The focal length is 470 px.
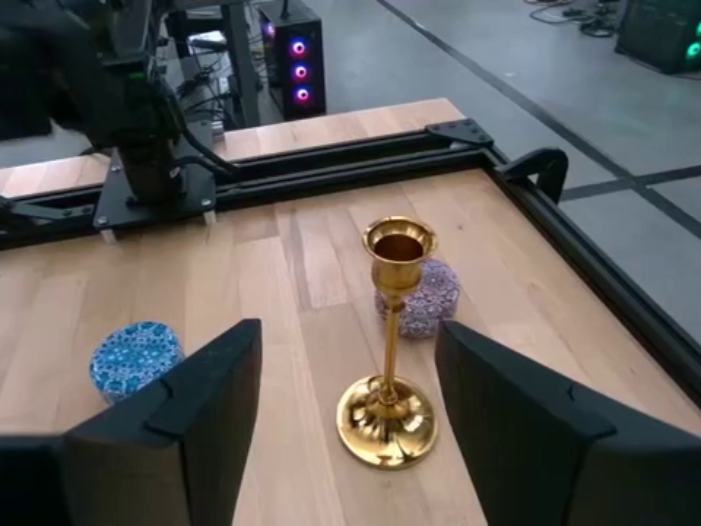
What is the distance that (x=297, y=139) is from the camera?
24.50 inches

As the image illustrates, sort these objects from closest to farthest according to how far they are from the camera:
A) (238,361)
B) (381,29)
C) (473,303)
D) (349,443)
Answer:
(238,361) → (349,443) → (473,303) → (381,29)

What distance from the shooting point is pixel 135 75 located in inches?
14.83

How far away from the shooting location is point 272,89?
2.699m

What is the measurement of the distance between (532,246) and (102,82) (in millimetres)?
373

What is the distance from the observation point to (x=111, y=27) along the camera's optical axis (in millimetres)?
335

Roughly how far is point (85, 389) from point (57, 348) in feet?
0.187

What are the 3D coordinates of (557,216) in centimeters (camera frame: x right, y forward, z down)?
(19.1, 45.8, -4.3)

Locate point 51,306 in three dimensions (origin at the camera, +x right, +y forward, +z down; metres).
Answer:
(-0.270, 0.407, 0.039)

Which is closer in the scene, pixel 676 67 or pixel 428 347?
pixel 428 347

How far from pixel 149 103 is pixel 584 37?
365.1 centimetres

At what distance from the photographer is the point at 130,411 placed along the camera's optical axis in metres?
0.062

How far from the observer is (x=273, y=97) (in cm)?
269.1

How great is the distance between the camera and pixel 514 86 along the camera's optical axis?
275.1 cm

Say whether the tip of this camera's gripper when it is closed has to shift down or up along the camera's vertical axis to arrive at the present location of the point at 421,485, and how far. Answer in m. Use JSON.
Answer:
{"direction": "down", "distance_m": 0.116}

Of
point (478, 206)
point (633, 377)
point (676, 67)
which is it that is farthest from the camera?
point (676, 67)

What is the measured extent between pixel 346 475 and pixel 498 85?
2861 millimetres

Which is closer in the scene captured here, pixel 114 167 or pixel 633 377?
pixel 633 377

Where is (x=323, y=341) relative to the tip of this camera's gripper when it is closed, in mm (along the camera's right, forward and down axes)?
(-23, 262, 43)

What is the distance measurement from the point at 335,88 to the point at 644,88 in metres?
1.688

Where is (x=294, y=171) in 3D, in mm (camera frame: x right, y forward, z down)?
(-66, 548, -106)

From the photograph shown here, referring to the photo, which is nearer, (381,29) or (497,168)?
(497,168)

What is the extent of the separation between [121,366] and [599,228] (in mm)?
1838

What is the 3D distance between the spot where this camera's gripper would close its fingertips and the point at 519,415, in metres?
0.043

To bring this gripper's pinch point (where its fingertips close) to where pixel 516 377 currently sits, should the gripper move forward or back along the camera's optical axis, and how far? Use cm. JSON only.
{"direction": "back", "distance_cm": 3.1}

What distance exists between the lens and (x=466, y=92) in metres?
2.729

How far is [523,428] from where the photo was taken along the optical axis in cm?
7.4
